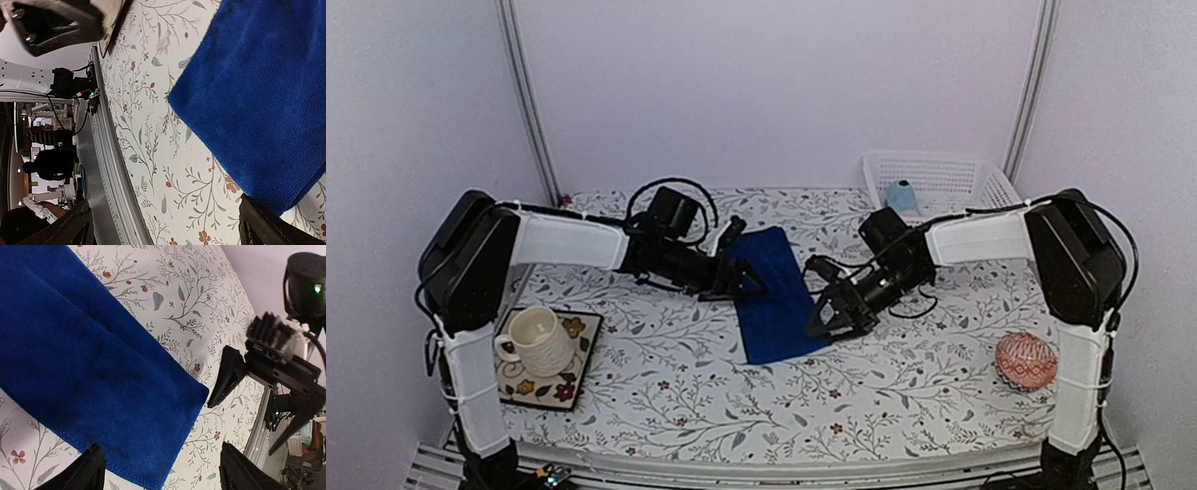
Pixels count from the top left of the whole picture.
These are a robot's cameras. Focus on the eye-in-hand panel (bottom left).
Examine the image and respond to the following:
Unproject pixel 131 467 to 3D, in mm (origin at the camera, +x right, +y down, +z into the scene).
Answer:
(-30, 104, 153)

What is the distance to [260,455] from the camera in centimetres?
39.7

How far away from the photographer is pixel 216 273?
391 mm

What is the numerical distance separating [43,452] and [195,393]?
18.7cm

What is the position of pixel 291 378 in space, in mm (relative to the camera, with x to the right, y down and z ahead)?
(132, 14, 142)

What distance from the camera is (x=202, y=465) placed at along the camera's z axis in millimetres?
233

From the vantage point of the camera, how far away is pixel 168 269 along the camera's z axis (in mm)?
260

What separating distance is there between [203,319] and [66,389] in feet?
0.82

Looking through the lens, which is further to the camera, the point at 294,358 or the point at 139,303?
the point at 139,303

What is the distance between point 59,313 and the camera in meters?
0.13

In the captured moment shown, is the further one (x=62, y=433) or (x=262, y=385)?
(x=262, y=385)

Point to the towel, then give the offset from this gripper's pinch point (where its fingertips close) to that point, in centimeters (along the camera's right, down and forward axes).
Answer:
(92, 367), offset (-6.1, -4.9, 5.1)

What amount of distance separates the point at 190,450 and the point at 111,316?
0.651ft

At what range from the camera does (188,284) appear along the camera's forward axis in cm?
29.0

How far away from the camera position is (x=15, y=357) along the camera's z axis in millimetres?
102

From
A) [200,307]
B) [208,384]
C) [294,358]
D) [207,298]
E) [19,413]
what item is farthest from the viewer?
[207,298]

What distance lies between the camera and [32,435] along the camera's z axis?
0.11 meters

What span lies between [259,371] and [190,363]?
3.94 inches
